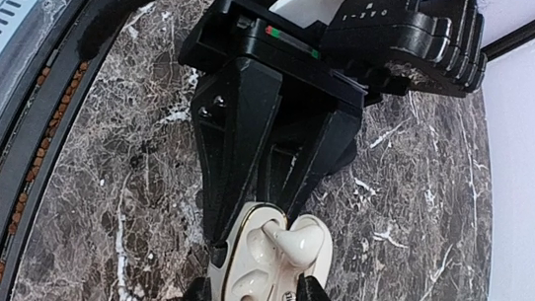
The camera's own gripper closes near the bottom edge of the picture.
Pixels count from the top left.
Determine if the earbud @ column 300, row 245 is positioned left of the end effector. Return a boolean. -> False
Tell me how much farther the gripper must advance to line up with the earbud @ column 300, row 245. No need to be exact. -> 3 cm forward.
